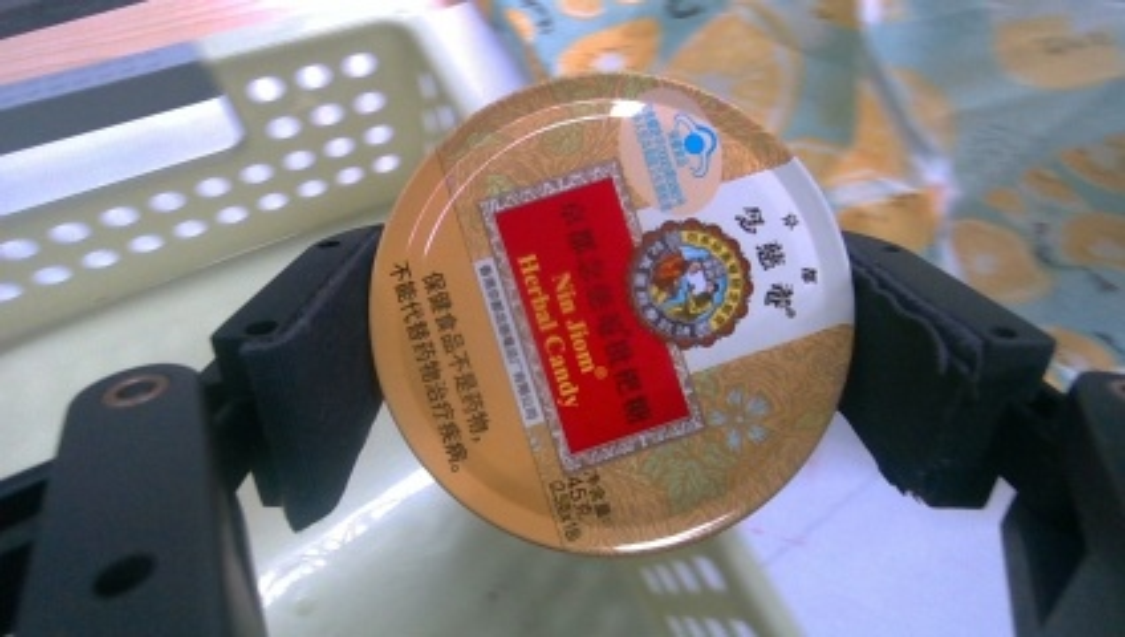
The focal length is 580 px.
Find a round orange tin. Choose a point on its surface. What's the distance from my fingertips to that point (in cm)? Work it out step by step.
Where the fingertips would meet: at (588, 294), depth: about 10.8 cm
Round orange tin: at (611, 280), depth: about 7.6 cm
Forward = object depth - fingertip depth = 7.6 - 10.8 = -3.2 cm
Right of the fingertips: about 0.2 cm
Down from the fingertips: about 0.0 cm
Total distance = sqrt(forward^2 + right^2 + down^2) = sqrt((-3.2)^2 + 0.2^2 + 0.0^2) = 3.2 cm
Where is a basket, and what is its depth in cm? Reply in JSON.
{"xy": [133, 258], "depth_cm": 20.8}
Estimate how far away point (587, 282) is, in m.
0.075
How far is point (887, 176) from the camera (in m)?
0.281
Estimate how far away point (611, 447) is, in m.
0.074
